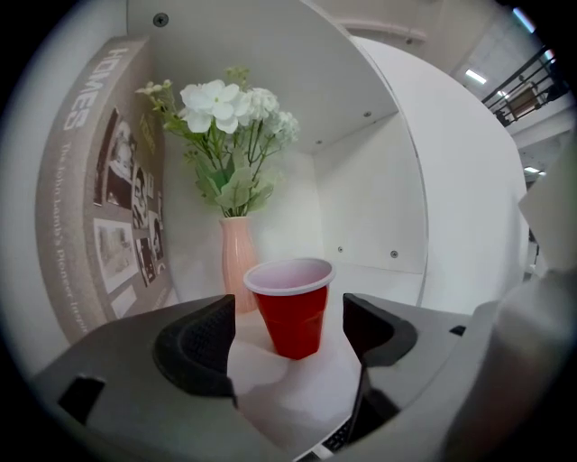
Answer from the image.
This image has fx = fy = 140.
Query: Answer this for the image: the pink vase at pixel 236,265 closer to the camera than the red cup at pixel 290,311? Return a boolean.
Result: False
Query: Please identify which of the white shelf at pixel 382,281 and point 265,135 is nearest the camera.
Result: Point 265,135.
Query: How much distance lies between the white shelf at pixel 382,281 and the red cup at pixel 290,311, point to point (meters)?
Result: 0.205 m.
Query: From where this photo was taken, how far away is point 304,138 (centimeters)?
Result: 27.0 cm.
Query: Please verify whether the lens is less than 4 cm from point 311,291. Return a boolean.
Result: False
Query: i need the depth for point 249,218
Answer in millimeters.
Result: 182 mm.
